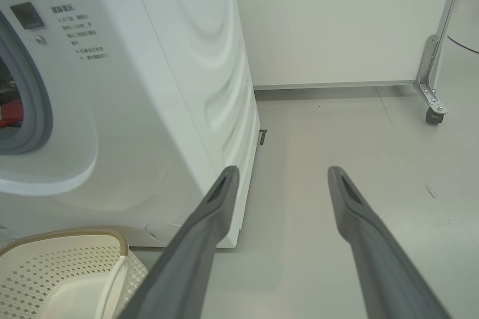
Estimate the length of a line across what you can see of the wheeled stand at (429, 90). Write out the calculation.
Actual size ≈ 25.1 cm
Edge pixels: (424, 46), (433, 124)
Apparent size = √((433 - 424)² + (124 - 46)²) = 79 px
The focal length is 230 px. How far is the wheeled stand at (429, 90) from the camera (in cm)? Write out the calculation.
Depth = focal length · actual size / apparent size = 230 · 25.1 / 79 = 73.1 cm
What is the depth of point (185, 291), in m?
0.059
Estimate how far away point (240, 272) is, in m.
0.472
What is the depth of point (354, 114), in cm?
82.0
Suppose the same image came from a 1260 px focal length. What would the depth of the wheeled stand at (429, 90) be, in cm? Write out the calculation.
Depth = focal length · actual size / apparent size = 1260 · 25.1 / 79 = 400.3 cm
